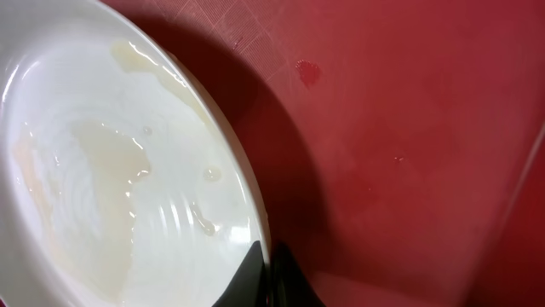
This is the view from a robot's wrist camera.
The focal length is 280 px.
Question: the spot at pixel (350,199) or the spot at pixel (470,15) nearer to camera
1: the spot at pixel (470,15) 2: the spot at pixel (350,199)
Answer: 1

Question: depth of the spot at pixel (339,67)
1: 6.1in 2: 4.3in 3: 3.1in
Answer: 3

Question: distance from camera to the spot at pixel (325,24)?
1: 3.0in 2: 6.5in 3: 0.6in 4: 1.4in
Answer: 1

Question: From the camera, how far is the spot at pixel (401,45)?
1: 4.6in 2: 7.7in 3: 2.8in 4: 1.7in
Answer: 3

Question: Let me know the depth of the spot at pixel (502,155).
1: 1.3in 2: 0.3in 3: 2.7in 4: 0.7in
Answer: 3

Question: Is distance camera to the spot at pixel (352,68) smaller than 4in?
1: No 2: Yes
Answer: 2

